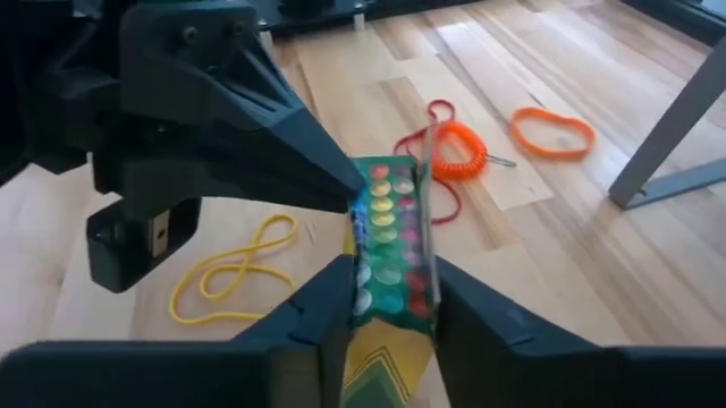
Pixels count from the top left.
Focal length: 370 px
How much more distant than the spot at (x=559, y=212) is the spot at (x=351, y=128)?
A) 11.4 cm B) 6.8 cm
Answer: B) 6.8 cm
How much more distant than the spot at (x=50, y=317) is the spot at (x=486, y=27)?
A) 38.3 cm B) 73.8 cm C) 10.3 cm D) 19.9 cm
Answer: D) 19.9 cm
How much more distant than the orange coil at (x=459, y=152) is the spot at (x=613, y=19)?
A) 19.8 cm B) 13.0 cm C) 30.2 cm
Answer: B) 13.0 cm
